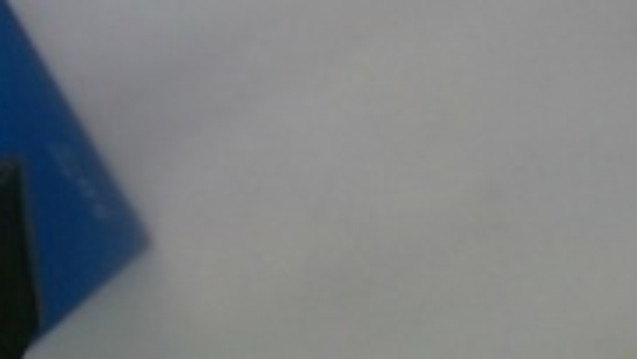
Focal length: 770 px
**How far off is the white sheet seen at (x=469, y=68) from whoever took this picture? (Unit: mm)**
~292 mm

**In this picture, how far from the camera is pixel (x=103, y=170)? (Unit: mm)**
~303 mm

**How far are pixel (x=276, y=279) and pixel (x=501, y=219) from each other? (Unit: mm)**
~93 mm

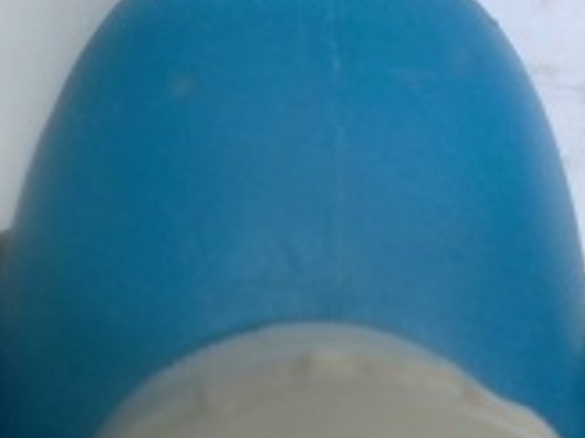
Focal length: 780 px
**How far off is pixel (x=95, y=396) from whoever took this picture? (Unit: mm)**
~68 mm

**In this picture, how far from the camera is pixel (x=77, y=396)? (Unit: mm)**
~69 mm

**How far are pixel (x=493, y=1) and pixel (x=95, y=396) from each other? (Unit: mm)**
~403 mm

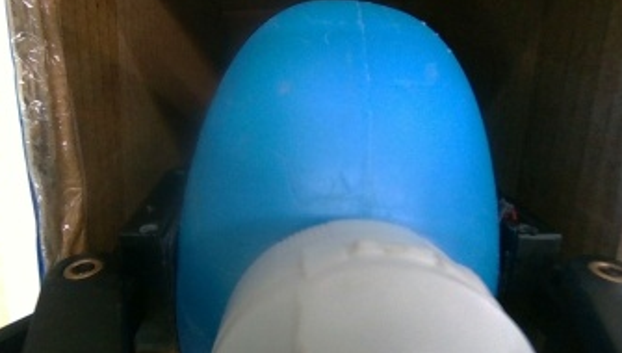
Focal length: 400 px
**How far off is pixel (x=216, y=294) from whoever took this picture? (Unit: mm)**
~74 mm

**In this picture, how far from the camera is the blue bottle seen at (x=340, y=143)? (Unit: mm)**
~72 mm

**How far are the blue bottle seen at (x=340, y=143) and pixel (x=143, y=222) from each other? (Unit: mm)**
~41 mm

